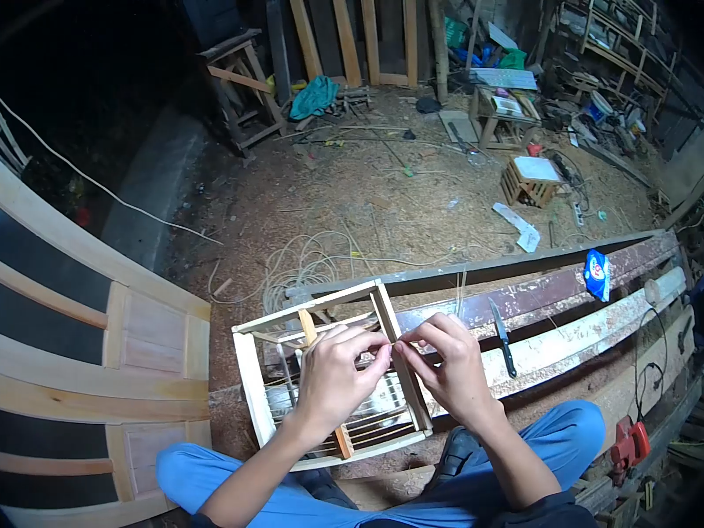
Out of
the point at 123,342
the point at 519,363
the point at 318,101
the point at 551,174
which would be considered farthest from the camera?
the point at 318,101

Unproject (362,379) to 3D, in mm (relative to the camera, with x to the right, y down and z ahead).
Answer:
(12, 121, 265)

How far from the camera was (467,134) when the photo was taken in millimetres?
1679

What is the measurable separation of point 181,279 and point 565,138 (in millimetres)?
3097

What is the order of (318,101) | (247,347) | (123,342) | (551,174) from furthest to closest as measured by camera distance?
(318,101)
(551,174)
(123,342)
(247,347)

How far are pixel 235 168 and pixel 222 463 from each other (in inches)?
76.08

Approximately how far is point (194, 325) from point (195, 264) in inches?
18.98

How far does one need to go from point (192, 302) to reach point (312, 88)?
1.720m

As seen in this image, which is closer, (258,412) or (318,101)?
(258,412)

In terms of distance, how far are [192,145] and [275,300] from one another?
1.878 m

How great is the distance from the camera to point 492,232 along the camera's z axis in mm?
1349

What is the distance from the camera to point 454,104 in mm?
1774

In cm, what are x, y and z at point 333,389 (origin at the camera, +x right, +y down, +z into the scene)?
(-1.7, 12.4, 24.7)

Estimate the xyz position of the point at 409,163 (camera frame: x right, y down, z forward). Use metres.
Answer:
(0.368, -0.636, 1.609)

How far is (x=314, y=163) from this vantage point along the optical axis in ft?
5.643

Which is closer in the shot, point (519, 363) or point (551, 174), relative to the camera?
point (519, 363)

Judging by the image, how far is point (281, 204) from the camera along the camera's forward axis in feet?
5.231

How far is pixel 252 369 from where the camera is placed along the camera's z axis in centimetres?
33.4

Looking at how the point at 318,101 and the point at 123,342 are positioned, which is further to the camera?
the point at 318,101

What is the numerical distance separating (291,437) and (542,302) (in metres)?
0.748

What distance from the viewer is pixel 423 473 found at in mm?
514

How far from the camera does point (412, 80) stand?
191.5 centimetres

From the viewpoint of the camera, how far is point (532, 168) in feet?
3.950
